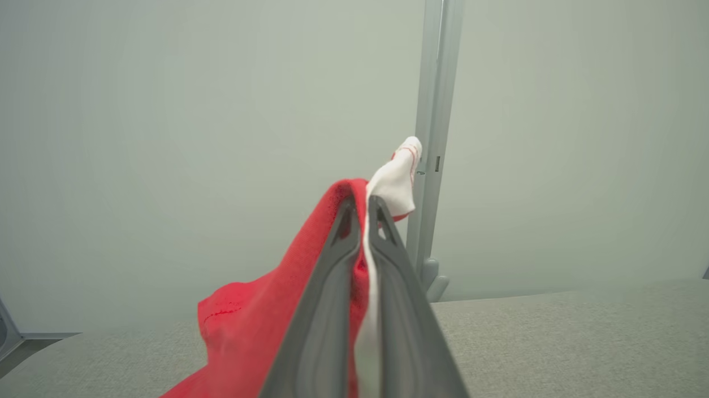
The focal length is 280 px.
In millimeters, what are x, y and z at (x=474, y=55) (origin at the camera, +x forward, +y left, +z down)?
(436, -196, -233)

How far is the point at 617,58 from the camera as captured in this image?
0.45m

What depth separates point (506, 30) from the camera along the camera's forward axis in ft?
1.40

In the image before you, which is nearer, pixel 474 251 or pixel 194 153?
pixel 194 153

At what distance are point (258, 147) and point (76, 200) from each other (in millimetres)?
331

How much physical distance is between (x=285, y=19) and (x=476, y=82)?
1.039 ft

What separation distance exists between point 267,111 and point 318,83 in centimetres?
9.3

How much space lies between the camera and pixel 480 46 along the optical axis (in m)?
0.43

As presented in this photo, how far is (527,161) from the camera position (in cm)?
49.2

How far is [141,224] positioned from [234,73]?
0.32m

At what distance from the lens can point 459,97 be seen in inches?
18.02

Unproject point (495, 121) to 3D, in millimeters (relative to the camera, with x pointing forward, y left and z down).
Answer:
(466, -242, -133)

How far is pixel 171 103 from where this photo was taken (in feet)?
1.38

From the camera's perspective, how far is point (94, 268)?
51.6cm

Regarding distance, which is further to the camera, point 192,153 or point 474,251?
point 474,251

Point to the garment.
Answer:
(258, 317)

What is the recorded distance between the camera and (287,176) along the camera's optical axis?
1.544ft
